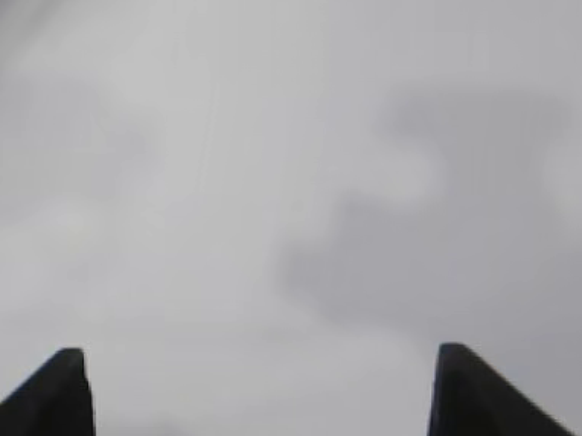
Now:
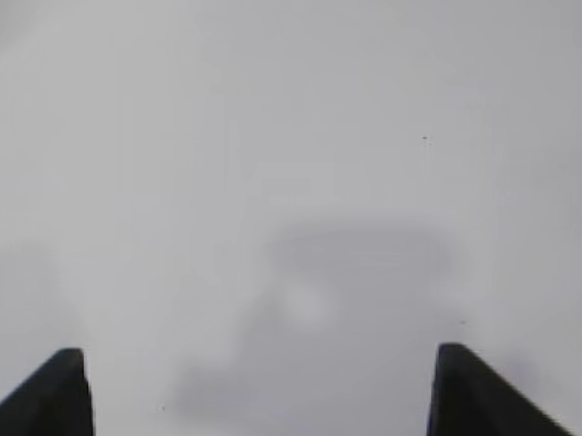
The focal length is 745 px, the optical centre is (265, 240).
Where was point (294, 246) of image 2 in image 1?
[410, 197]
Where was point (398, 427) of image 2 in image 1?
hidden
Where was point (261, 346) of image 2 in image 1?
[363, 293]
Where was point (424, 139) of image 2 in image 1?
[563, 99]
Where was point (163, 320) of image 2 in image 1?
[276, 254]
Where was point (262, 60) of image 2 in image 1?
out of view
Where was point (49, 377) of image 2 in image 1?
on the gripper
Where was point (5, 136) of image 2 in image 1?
[149, 50]
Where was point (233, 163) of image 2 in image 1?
[363, 104]
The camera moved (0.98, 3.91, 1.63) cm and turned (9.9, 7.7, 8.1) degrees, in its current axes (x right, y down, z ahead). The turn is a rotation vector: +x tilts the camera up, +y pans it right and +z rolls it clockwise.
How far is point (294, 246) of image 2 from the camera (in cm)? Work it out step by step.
Match in image 1: (410, 197)
Lens distortion: small
With the camera's turn undone = (410, 197) rotated by (-9.9, -7.7, -8.1) degrees = (310, 313)
Parallax in y = 313 − 246 = 67 px
Pixels from centre = 313 − 240 = 73 px
Depth = (focal length × move down − pixels from centre × move ahead) / parallax = (745 × 3.91 − 73 × 1.63) / 67 = (2912.95 − 118.99) / 67 = 2793.96 / 67 = 41.7 cm
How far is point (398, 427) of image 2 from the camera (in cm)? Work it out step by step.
Match in image 1: hidden, so can't triangulate
Depth ≈ 36.3 cm
